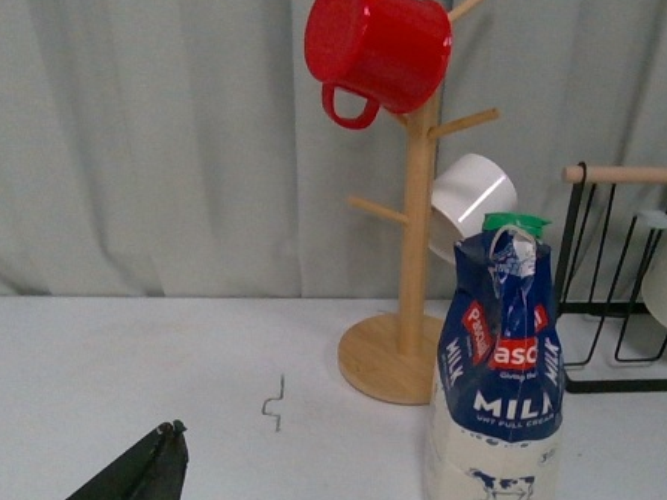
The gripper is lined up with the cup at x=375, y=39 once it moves 0.002 meters to the left and 0.030 meters up.
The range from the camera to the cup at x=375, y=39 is 0.343 meters.
